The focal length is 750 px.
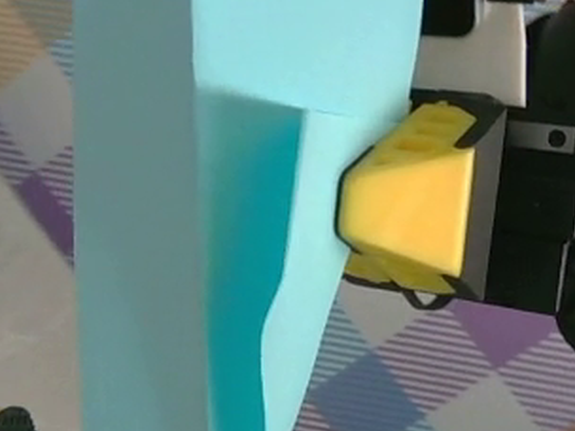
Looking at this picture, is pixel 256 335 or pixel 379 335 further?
pixel 379 335

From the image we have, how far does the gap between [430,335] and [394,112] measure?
568 mm

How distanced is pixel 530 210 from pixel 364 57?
0.09 m

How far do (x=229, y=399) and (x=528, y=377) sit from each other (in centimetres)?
64.6

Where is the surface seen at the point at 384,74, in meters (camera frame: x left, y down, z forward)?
(-0.026, -0.038, 0.197)

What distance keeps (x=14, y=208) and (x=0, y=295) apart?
111 mm

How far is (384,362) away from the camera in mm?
760

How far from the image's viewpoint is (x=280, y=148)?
0.15 m

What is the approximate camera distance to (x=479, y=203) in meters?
0.20

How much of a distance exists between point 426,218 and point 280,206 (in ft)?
0.16

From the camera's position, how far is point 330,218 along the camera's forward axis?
0.566 feet

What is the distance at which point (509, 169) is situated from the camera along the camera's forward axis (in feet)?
0.78

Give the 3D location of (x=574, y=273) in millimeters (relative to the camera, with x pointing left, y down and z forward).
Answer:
(-121, 25, 302)

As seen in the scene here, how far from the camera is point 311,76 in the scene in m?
0.17

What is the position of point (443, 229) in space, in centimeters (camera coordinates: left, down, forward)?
(-3.9, 0.4, 18.4)

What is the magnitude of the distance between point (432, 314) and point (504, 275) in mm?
509

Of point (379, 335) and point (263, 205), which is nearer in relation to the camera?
point (263, 205)

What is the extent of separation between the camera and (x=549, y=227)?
23.3 cm

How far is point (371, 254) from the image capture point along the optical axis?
0.615 ft

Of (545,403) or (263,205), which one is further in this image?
(545,403)

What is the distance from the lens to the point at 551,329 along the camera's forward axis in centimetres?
70.8
